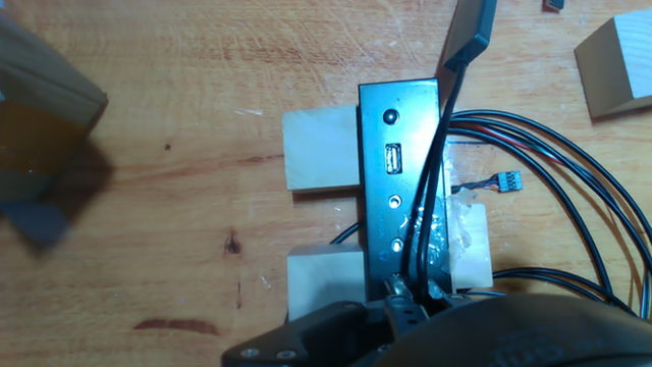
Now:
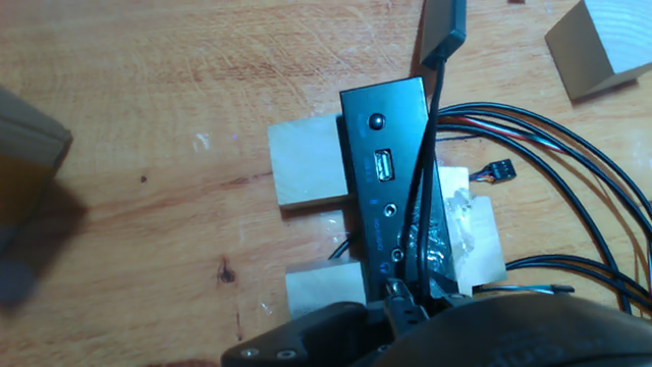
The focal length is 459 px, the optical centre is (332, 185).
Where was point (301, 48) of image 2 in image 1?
[328, 37]
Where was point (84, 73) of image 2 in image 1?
[123, 41]
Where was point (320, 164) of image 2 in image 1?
[327, 155]
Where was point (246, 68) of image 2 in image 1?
[273, 51]
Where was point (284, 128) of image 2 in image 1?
[298, 117]
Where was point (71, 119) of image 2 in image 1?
[108, 83]
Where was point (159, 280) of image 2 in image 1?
[172, 242]
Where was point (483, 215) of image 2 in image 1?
[477, 222]
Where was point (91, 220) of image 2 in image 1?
[116, 179]
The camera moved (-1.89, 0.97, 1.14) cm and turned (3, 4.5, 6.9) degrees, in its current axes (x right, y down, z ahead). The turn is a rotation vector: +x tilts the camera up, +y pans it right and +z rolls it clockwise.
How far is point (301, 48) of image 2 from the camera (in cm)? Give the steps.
Match in image 1: (328, 37)
Lens distortion: small
Corrected for the turn = (328, 37) rotated by (-3, -4.5, -6.9) degrees = (276, 66)
Parallax in x = 276 - 301 = -25 px
Pixels from centre = 276 - 332 = -56 px
Depth = (focal length * move right - pixels from centre * move ahead) / parallax = (459 * (-1.89) - (-56) * 1.14) / (-25) = (-867.51 - (-63.84)) / (-25) = -803.67 / (-25) = 32.1 cm
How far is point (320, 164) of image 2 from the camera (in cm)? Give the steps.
Match in image 1: (327, 155)
Lens distortion: small
Corrected for the turn = (327, 155) rotated by (-3, -4.5, -6.9) degrees = (289, 182)
Parallax in x = 289 - 320 = -31 px
Pixels from centre = 289 - 332 = -43 px
Depth = (focal length * move right - pixels from centre * move ahead) / parallax = (459 * (-1.89) - (-43) * 1.14) / (-31) = (-867.51 - (-49.02)) / (-31) = -818.49 / (-31) = 26.4 cm
